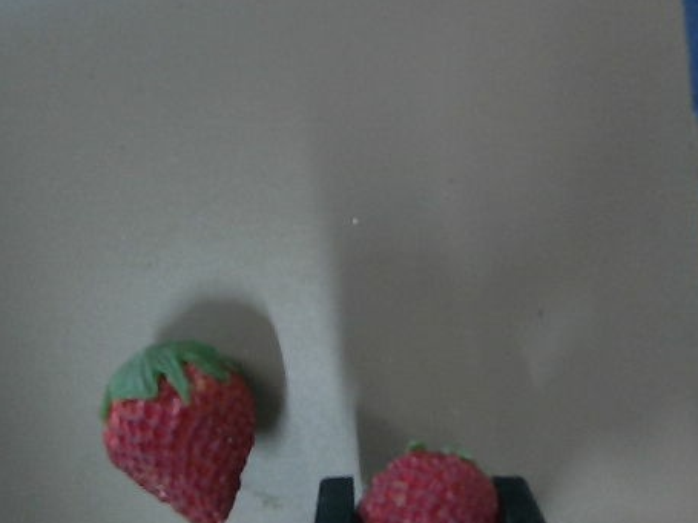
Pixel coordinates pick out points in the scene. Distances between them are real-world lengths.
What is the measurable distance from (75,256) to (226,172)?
4.2 cm

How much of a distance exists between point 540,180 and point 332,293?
0.052m

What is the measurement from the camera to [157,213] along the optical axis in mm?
164

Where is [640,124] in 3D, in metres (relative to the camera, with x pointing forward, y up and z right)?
(0.144, 0.028, 0.060)

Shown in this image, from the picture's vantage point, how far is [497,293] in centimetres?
15.4

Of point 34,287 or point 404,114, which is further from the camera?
point 34,287

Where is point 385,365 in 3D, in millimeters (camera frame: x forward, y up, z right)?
(161, -24, 8)

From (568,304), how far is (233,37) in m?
0.092

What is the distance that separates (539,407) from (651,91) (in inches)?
2.80

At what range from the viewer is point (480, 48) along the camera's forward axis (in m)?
0.147

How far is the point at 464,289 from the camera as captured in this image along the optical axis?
0.510 feet

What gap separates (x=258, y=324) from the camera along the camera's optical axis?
0.540 ft

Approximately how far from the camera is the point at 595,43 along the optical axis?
0.143 meters

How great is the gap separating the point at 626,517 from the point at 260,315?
3.73 inches

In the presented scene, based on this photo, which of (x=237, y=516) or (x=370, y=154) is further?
(x=237, y=516)

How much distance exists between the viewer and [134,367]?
150 mm

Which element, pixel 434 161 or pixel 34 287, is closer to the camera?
pixel 434 161

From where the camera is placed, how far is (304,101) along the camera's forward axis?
15.4 centimetres

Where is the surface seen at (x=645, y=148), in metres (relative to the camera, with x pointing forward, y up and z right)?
(0.145, 0.023, 0.061)

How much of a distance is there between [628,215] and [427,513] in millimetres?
73

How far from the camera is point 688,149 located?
14.3 centimetres
